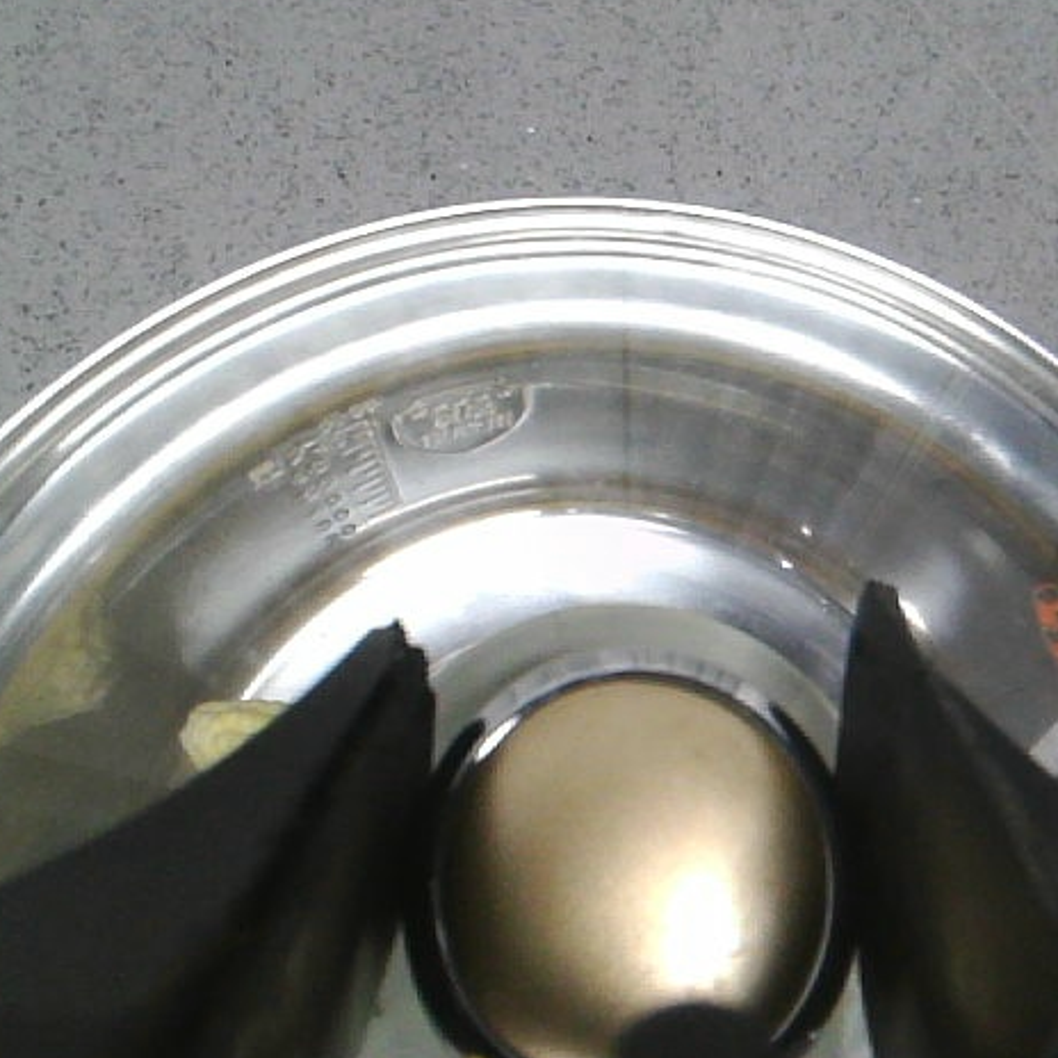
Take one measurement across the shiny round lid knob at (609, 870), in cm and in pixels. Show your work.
True size ≈ 3.8 cm
Edges: (433, 899), (833, 835)
Apparent size = √((833 − 433)² + (899 − 835)²) = 405 px
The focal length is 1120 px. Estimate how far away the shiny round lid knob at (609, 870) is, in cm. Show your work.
Distance = focal length × true size / apparent size = 1120 × 3.8 / 405 = 10.5 cm
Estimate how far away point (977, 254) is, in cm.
38.7
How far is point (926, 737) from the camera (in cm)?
10.0
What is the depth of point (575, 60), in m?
0.407
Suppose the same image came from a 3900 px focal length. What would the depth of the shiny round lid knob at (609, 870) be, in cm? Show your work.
Distance = focal length × true size / apparent size = 3900 × 3.8 / 405 = 36.6 cm
